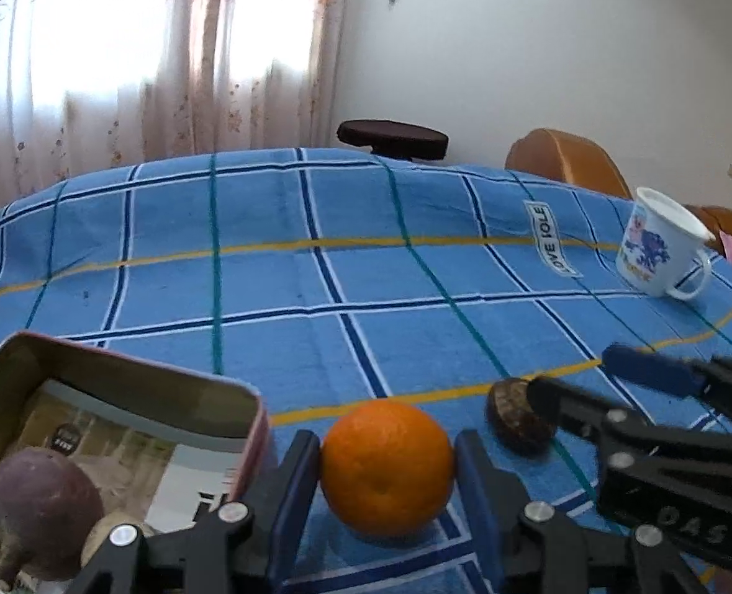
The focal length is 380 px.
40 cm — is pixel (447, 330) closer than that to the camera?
Yes

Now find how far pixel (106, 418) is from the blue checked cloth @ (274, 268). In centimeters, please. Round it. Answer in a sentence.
Between the blue checked cloth @ (274, 268) and pixel (106, 418), the distance is 16 cm.

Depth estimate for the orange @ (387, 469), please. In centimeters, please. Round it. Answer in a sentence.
The estimated depth of the orange @ (387, 469) from the camera is 10 cm.

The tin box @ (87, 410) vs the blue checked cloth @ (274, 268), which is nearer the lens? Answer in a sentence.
Between the tin box @ (87, 410) and the blue checked cloth @ (274, 268), the lens is nearest to the tin box.

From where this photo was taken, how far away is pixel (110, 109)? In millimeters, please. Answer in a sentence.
The distance between the lens and pixel (110, 109) is 823 mm.

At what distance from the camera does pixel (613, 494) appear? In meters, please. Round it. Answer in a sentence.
In this image, the depth of pixel (613, 494) is roughly 0.08 m.

